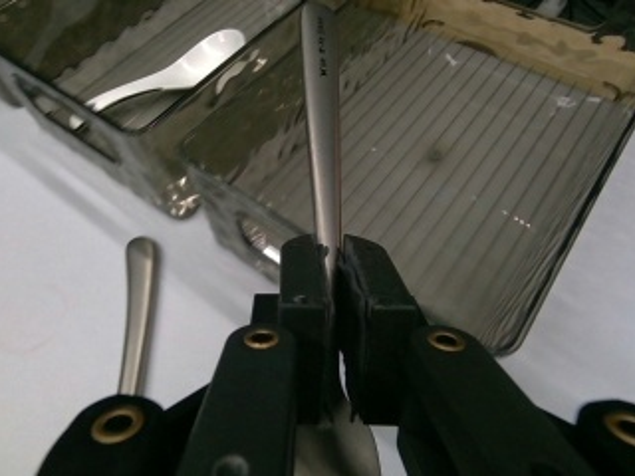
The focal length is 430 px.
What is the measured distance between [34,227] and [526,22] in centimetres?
35.3

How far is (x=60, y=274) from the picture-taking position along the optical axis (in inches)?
9.31

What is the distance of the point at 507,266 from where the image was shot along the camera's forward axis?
0.24 meters

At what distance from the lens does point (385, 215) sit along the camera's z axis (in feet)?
0.84

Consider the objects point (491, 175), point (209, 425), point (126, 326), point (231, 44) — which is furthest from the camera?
point (231, 44)

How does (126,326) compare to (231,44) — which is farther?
(231,44)

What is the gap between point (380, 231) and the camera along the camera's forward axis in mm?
250

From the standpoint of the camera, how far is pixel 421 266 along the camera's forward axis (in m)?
0.24

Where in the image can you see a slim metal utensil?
[320,127]

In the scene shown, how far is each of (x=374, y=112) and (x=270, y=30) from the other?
0.10 metres

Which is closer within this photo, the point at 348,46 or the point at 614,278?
the point at 614,278

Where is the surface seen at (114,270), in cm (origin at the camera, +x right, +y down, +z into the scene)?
(-11.6, 1.9, 23.8)

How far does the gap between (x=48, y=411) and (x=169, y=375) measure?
0.06m

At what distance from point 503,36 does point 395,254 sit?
196 mm

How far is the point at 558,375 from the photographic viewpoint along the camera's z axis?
20.9cm

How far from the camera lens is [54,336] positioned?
218 mm

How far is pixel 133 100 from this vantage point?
0.29 metres

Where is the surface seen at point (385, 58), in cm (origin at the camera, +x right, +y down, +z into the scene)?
(5.0, -13.2, 32.2)
